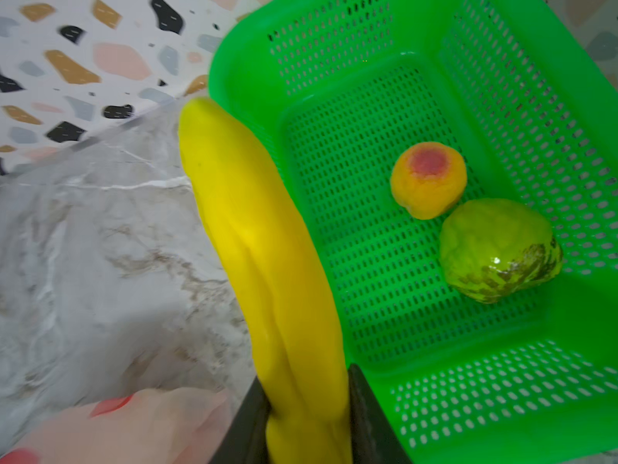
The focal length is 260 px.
which of the bumpy green ball at [500, 248] and the spot at pixel [341, 177] does the camera see from farther away
The spot at pixel [341, 177].
the spot at pixel [570, 235] vs the spot at pixel [106, 329], which is further away
The spot at pixel [106, 329].
Does the spot at pixel [546, 328] appear deeper in the image than the spot at pixel [93, 143]?
No.
